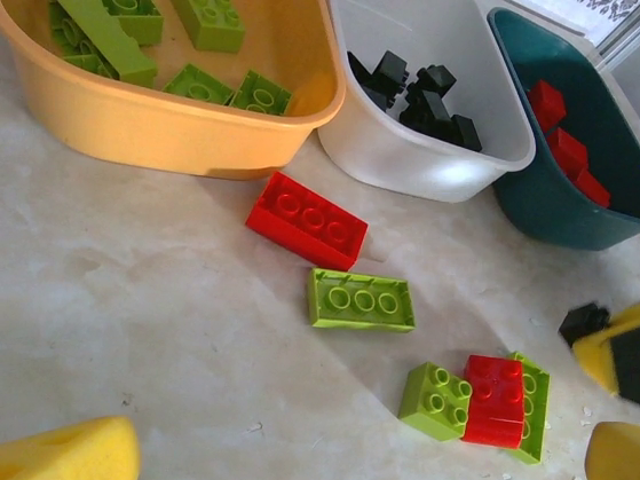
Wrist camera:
**Question:** How far is the green brick @ (x=363, y=300) from where the picture was taken? In centimeters, please. Use a full sentence.
**Answer:** Looking through the camera, the green brick @ (x=363, y=300) is about 26.3 centimetres away.

**Question:** The red brick @ (x=306, y=219), left of the hand or right of it? Use a full sentence.
**Answer:** With respect to the fingers, the red brick @ (x=306, y=219) is located on the left.

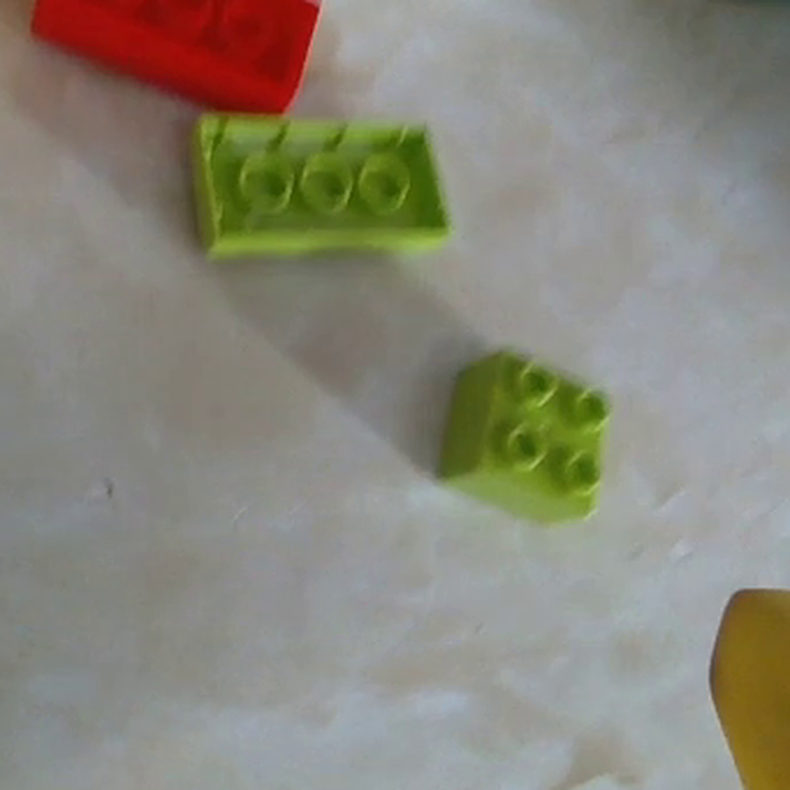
**Question:** How far is the red brick @ (x=177, y=35) from where the picture was taken? In centimeters, please. Use a full sentence.
**Answer:** Looking through the camera, the red brick @ (x=177, y=35) is about 21.6 centimetres away.

**Question:** The red brick @ (x=177, y=35), left of the hand or right of it? Use a full sentence.
**Answer:** With respect to the fingers, the red brick @ (x=177, y=35) is located on the left.

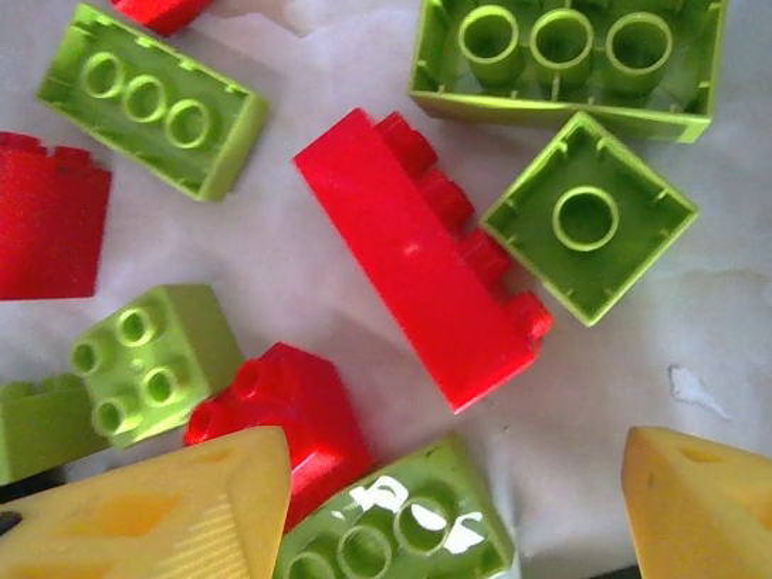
**Question:** How far is the shiny lime brick @ (x=390, y=530) from where the picture was taken? In centimeters, please. Use a full sentence.
**Answer:** Looking through the camera, the shiny lime brick @ (x=390, y=530) is about 12.9 centimetres away.

**Question:** The shiny lime brick @ (x=390, y=530), left of the hand or right of it? Use a full sentence.
**Answer:** With respect to the fingers, the shiny lime brick @ (x=390, y=530) is located on the left.

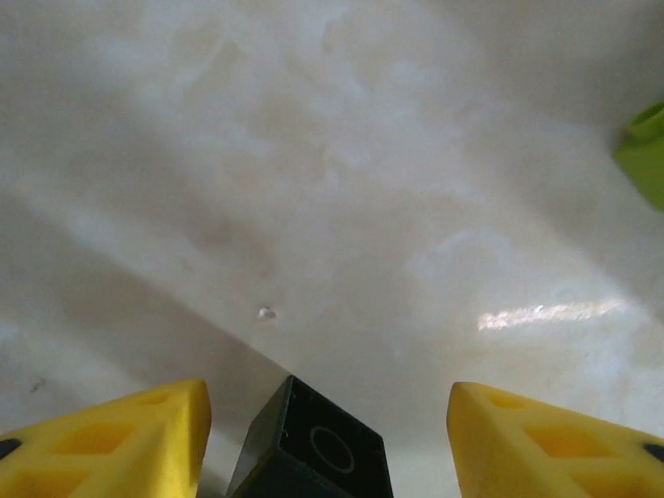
**Question:** How far is the green brick @ (x=648, y=156) from where the picture was taken? In centimeters, please. Use a full sentence.
**Answer:** Looking through the camera, the green brick @ (x=648, y=156) is about 8.7 centimetres away.

**Question:** The green brick @ (x=648, y=156), left of the hand or right of it? Use a full sentence.
**Answer:** With respect to the fingers, the green brick @ (x=648, y=156) is located on the right.

